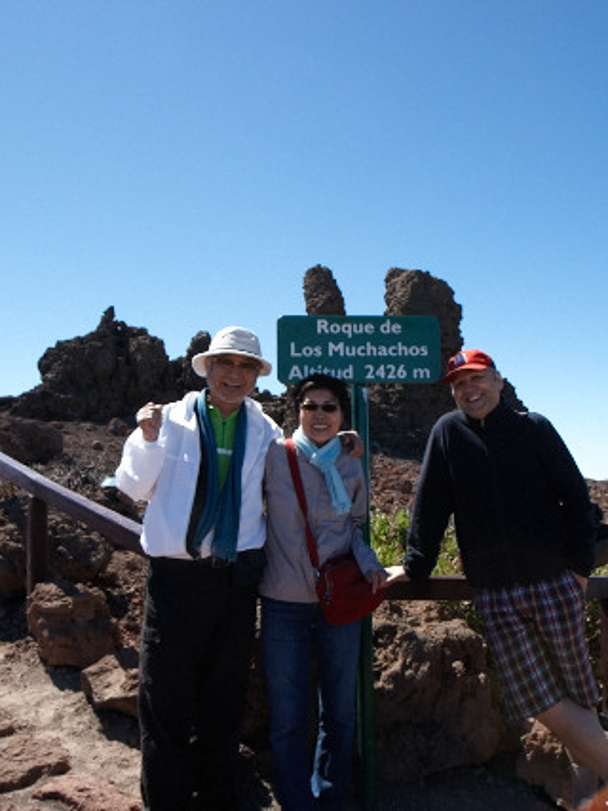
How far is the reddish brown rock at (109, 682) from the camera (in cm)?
343.8
